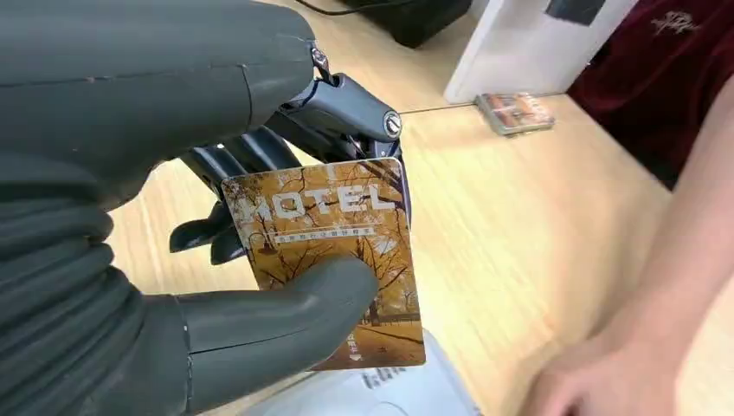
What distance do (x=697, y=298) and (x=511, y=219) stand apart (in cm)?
13.4

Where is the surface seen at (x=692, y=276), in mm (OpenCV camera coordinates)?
(208, 43, 238)

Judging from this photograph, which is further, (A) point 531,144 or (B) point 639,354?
(A) point 531,144

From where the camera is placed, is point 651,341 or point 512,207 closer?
point 651,341

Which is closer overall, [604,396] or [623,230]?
[604,396]

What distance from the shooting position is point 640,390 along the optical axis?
0.210 m

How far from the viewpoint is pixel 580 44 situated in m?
0.431

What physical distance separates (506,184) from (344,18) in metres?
0.296

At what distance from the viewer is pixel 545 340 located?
257 mm

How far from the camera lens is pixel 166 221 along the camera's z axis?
22.7cm

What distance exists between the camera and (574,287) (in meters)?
0.297

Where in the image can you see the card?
[333,251]

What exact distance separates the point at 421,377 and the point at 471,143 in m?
0.246

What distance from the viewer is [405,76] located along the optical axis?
425 mm

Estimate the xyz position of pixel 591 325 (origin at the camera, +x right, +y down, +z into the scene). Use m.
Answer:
(0.165, 0.087, 0.277)

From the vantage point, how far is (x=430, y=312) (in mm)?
243

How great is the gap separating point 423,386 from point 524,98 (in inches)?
14.45

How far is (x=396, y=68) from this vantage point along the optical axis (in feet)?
1.409
